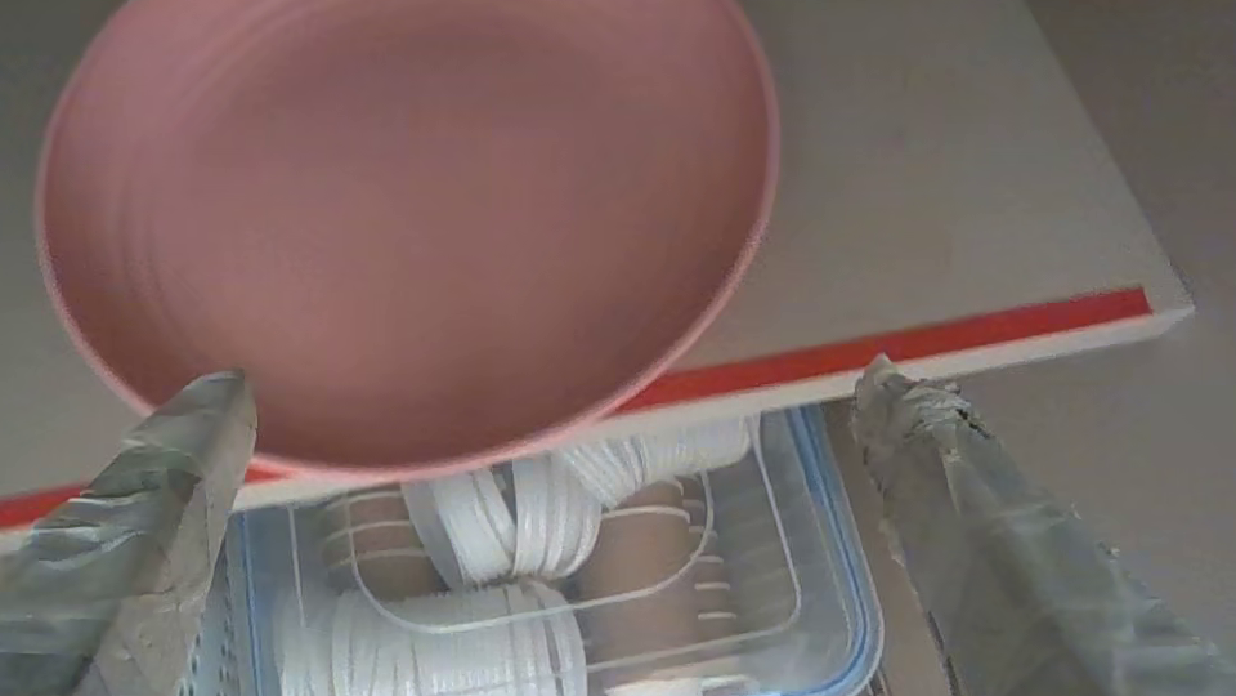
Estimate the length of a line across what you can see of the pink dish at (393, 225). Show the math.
Actual span: about 19.4 cm
Endpoints: (37, 225), (764, 225)
Apparent span = 764 - 37 = 727 px
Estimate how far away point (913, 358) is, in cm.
21.6
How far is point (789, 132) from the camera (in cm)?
24.6
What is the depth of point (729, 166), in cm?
22.3
